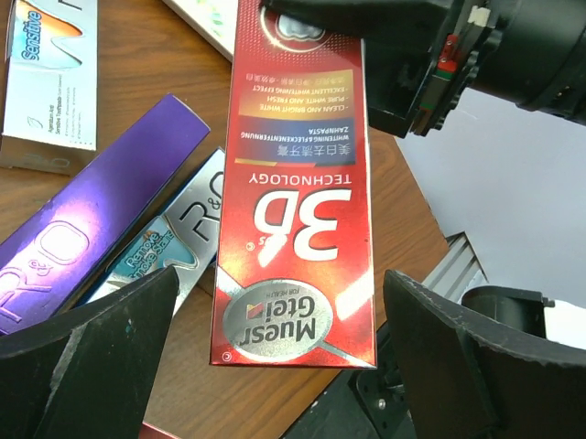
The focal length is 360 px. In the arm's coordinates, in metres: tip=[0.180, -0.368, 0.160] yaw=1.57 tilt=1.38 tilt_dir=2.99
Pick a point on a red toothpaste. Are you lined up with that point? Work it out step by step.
Red toothpaste: at (294, 301)
Spot straight below the gripper: (279, 281)
Offset right in the picture ≈ -0.009 m (as if seen from straight overhead; perspective puts the point's pixel right of the landing spot)
Offset up in the picture ≈ -0.015 m
Picture right, in the arm's axes = (cos(yaw), sin(yaw)) = (cos(1.57), sin(1.57)) = (0.001, 1.000)
Picture up, in the arm's axes = (-sin(yaw), cos(yaw)) = (-1.000, 0.001)
Move = offset right * picture right + offset up * picture up = -0.009 * (0.001, 1.000) + (-0.015) * (-1.000, 0.001) = (0.015, -0.009) m
Target = tip + move = (0.180, -0.368) + (0.015, -0.009) = (0.195, -0.377) m
Length of the move = sqrt(0.015^2 + (-0.009)^2) = 0.017 m
Lined up (within 0.02 m)? 0.017 < 0.02, so yes
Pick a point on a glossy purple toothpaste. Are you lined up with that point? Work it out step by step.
Glossy purple toothpaste: at (48, 258)
Spot straight below the gripper: (279, 281)
Offset right in the picture ≈ -0.077 m
Offset up in the picture ≈ 0.022 m
Picture right, in the arm's axes = (cos(yaw), sin(yaw)) = (cos(1.57), sin(1.57)) = (0.001, 1.000)
Picture up, in the arm's axes = (-sin(yaw), cos(yaw)) = (-1.000, 0.001)
Move = offset right * picture right + offset up * picture up = -0.077 * (0.001, 1.000) + 0.022 * (-1.000, 0.001) = (-0.022, -0.077) m
Target = tip + move = (0.180, -0.368) + (-0.022, -0.077) = (0.158, -0.445) m
Length of the move = sqrt((-0.022)^2 + (-0.077)^2) = 0.080 m
Lined up (within 0.02 m)? 0.080 >= 0.02, so no
